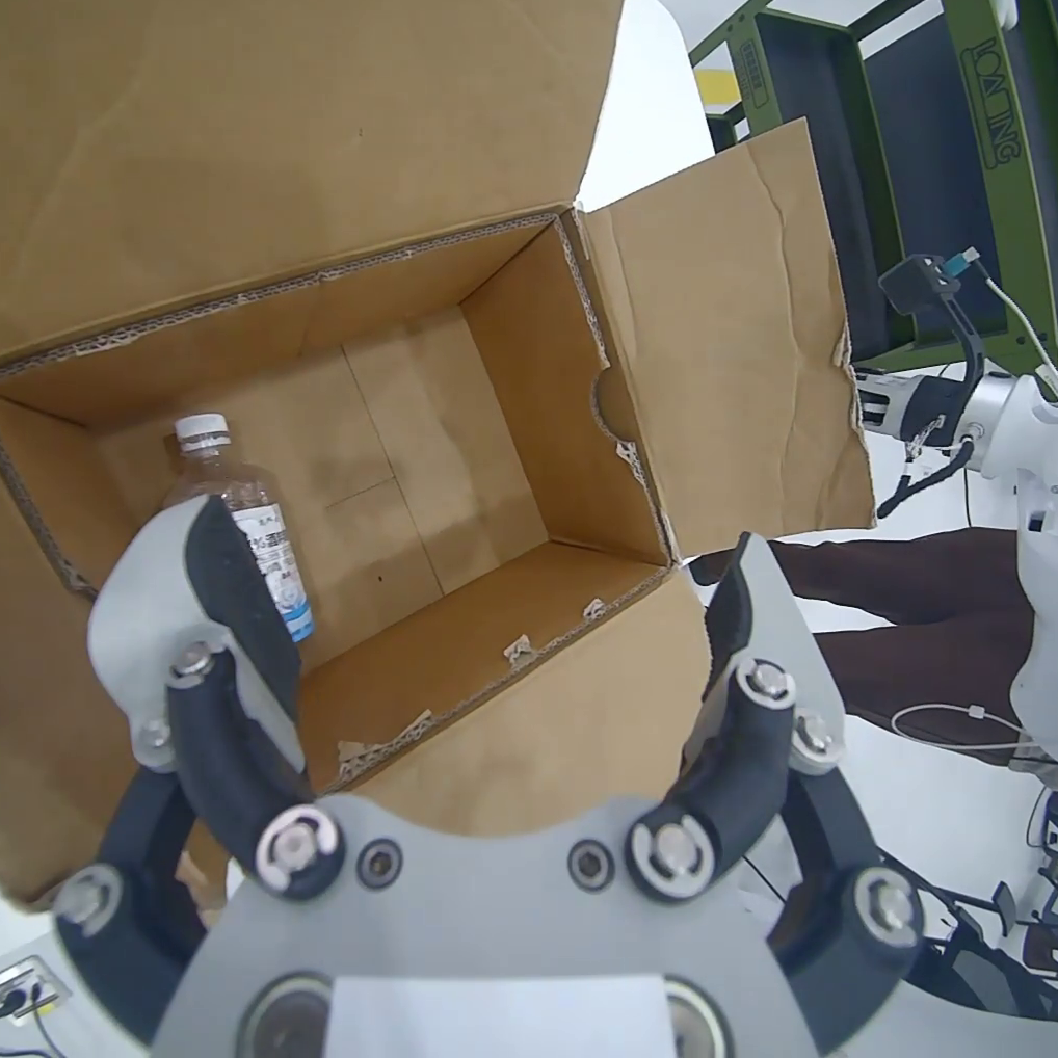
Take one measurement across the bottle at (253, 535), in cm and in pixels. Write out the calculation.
Physical span ≈ 13.6 cm
Edge pixels: (178, 440), (309, 604)
Span in the image = √((309 − 178)² + (604 − 440)²) = 210 px
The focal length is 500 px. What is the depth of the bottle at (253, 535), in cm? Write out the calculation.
Distance = focal length × physical span ÷ span in the image = 500 × 13.6 ÷ 210 = 32.4 cm
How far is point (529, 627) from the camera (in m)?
0.32
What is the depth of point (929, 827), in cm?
198.4
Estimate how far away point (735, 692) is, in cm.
8.0
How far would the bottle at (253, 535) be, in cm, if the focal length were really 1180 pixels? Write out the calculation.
Distance = focal length × physical span ÷ span in the image = 1180 × 13.6 ÷ 210 = 76.4 cm
